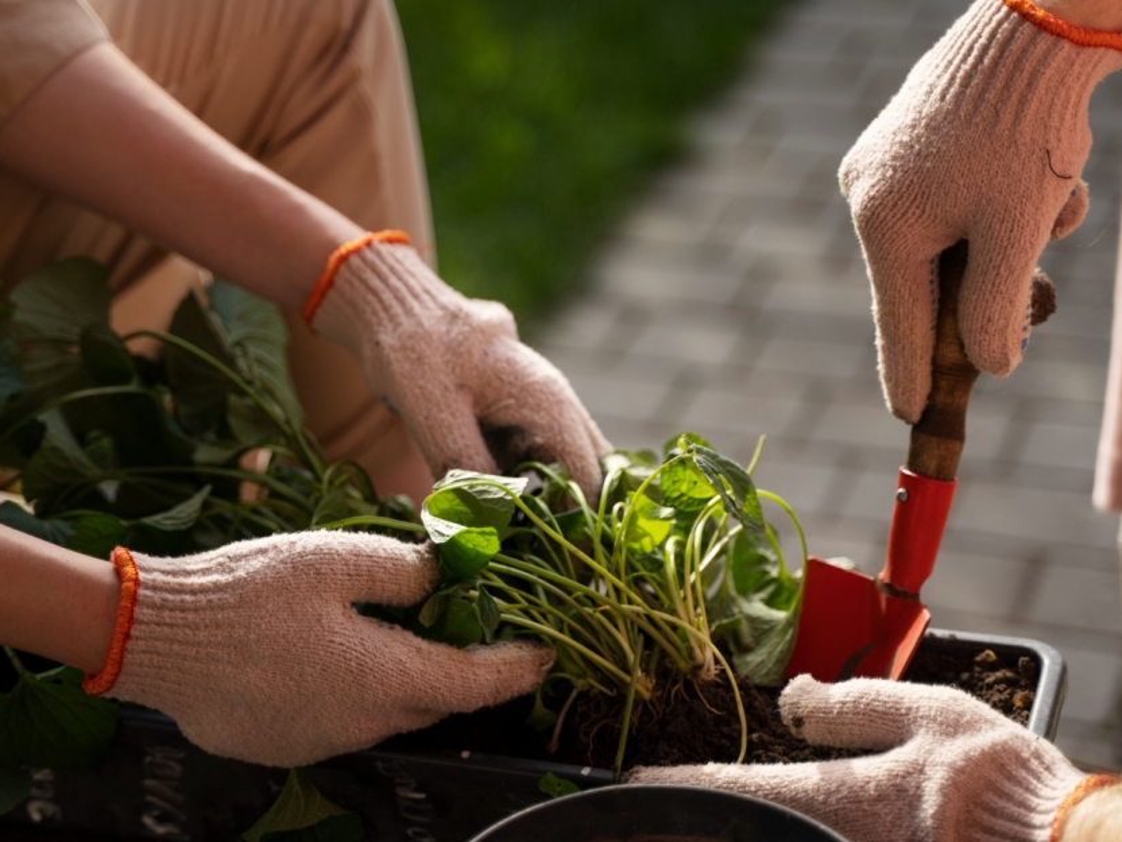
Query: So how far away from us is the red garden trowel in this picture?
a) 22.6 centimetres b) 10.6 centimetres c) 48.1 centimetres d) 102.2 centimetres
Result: d
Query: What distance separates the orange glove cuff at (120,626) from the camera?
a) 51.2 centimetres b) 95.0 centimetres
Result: b
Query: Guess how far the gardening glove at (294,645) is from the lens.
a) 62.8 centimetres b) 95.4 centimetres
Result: b
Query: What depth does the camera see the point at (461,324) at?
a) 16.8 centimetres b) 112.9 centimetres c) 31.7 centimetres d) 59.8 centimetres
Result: b
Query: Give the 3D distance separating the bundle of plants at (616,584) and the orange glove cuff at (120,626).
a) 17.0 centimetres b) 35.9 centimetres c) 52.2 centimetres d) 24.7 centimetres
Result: d
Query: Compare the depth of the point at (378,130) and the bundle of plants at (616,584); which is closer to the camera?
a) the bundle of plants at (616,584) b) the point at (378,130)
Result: a
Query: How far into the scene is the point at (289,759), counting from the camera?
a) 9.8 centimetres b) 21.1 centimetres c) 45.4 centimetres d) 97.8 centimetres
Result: d
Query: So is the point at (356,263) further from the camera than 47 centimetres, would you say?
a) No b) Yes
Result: b
